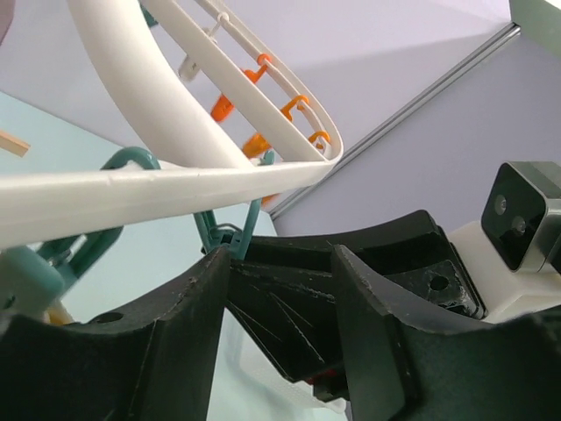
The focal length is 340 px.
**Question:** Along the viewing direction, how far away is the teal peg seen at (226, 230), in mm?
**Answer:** around 176 millimetres

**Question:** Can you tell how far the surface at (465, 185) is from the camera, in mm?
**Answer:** around 892 millimetres

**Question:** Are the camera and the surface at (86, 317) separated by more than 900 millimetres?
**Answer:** no

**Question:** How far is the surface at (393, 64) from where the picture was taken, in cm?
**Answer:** around 87.8 centimetres

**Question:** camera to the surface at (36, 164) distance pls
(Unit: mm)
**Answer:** around 598 millimetres

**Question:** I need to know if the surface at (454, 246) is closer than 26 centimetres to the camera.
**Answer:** yes

